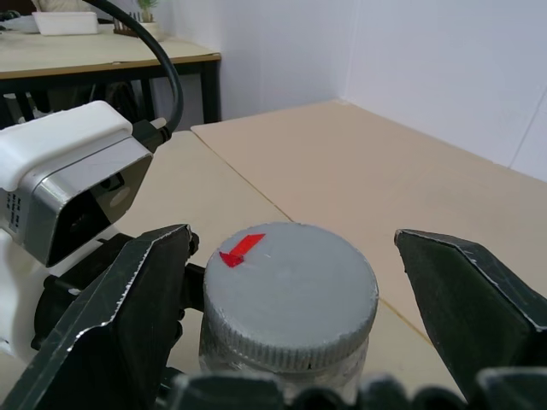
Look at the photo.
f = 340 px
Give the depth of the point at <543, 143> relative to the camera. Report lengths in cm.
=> 49.9 cm
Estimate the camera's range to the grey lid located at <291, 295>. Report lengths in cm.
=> 8.2 cm
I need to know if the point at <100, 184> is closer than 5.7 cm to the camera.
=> no
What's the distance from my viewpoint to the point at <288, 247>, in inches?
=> 3.6 in
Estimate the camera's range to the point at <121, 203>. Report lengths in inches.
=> 5.5 in
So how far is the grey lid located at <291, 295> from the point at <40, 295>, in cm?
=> 10.9 cm
